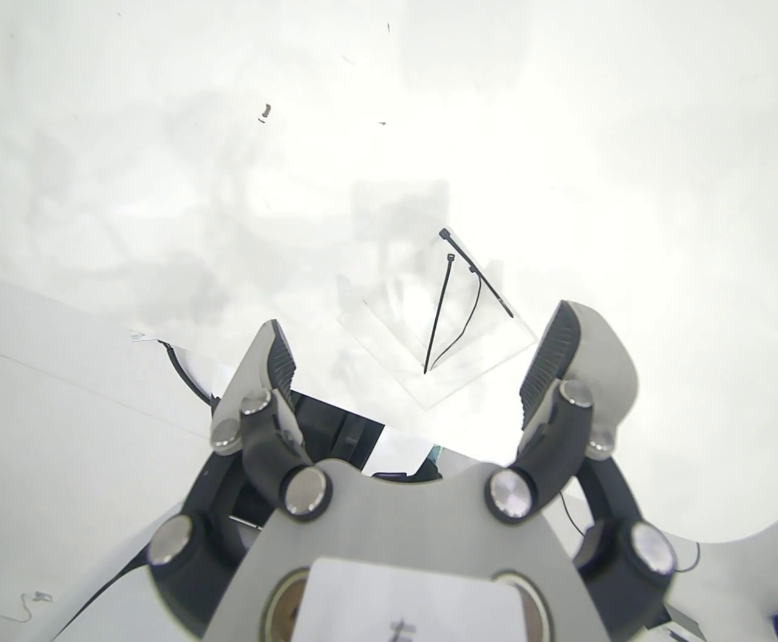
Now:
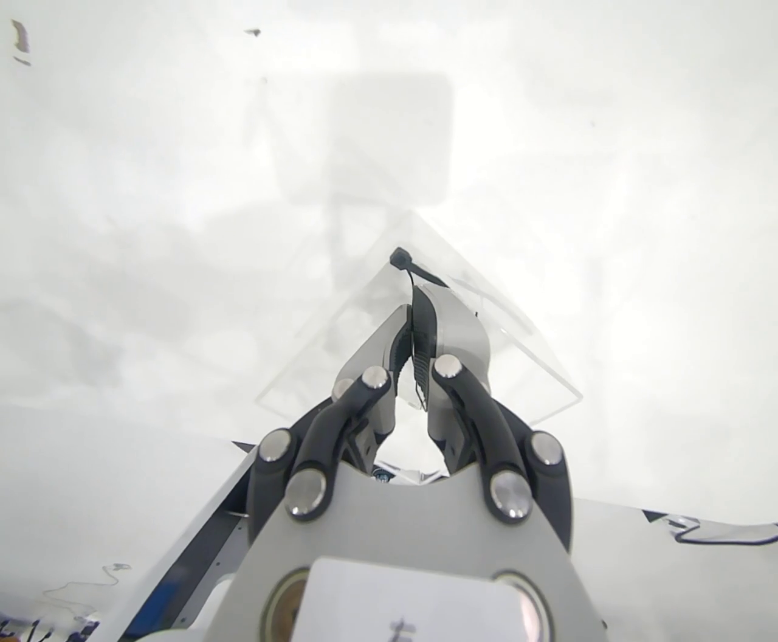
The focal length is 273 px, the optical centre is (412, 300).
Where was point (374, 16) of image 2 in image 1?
[444, 129]
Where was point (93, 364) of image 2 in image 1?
[207, 303]
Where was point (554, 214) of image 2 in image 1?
[530, 237]
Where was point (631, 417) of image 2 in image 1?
hidden
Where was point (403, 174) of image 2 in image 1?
[445, 203]
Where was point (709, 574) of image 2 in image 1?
out of view
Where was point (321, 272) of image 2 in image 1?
[384, 255]
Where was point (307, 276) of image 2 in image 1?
[374, 257]
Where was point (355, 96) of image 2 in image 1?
[427, 161]
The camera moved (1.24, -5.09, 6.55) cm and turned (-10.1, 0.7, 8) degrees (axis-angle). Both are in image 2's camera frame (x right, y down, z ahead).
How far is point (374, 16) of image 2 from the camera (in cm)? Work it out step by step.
Same point in image 1: (444, 129)
Lens distortion: small
Corrected for the turn = (444, 129) rotated by (10.1, -0.7, -8) degrees = (414, 50)
Shift in x = 414 - 374 = 40 px
Pixels from centre = 414 - 412 = 2 px
Depth = (focal length × move right - pixels from centre × move ahead) / shift = (273 × 1.24 - 2 × 6.55) / 40 = (338.52 - 13.1) / 40 = 325.42 / 40 = 8.1 cm
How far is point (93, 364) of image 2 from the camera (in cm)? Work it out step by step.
Same point in image 1: (207, 303)
Lens distortion: small
Corrected for the turn = (207, 303) rotated by (10.1, -0.7, -8) degrees = (200, 284)
Shift in x = 200 - 93 = 107 px
Pixels from centre = 200 - 412 = -212 px
Depth = (focal length × move right - pixels from centre × move ahead) / shift = (273 × 1.24 - (-212) × 6.55) / 107 = (338.52 - (-1388.6)) / 107 = 1727.12 / 107 = 16.1 cm
